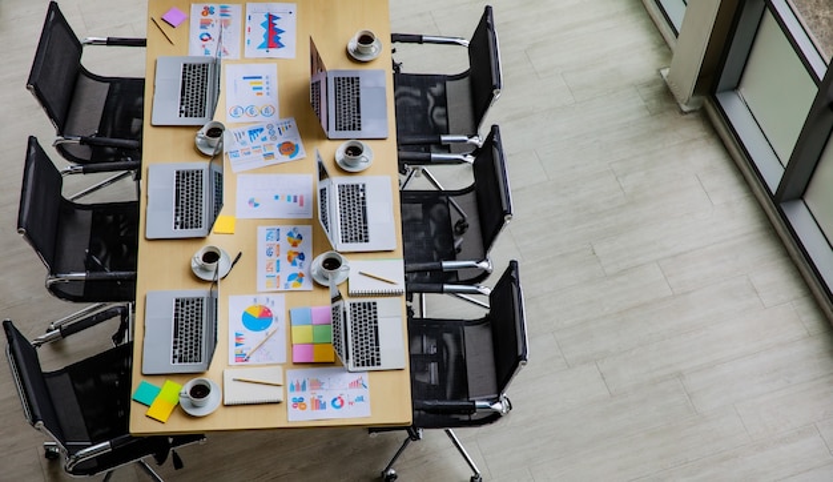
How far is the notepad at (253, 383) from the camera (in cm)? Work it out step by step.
Endpoints: (222, 387), (283, 385)
True size: about 23.7 cm
Size in pixels = sqrt((283 - 222)^2 + (387 - 385)^2) = 61 px
Focal length: about 1090 px
Distance = focal length * true size / size in pixels = 1090 * 23.7 / 61 = 423.5 cm
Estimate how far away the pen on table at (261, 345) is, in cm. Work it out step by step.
Endpoints: (244, 359), (278, 326)
True size: about 18.6 cm
Size in pixels = sqrt((278 - 244)^2 + (359 - 326)^2) = 47 px
Distance = focal length * true size / size in pixels = 1090 * 18.6 / 47 = 431.4 cm
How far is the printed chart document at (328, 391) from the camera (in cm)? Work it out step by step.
Endpoints: (287, 396), (369, 390)
True size: about 31.9 cm
Size in pixels = sqrt((369 - 287)^2 + (396 - 390)^2) = 82 px
Distance = focal length * true size / size in pixels = 1090 * 31.9 / 82 = 424.0 cm
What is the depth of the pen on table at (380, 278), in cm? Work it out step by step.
Endpoints: (358, 271), (397, 284)
True size: about 17.2 cm
Size in pixels = sqrt((397 - 358)^2 + (284 - 271)^2) = 41 px
Distance = focal length * true size / size in pixels = 1090 * 17.2 / 41 = 457.3 cm
